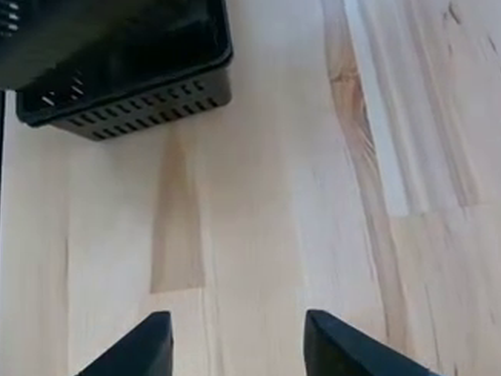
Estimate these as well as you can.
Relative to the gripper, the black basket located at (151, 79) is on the left.
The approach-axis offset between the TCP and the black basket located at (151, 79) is 15.9 centimeters.
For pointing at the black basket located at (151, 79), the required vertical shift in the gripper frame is up.
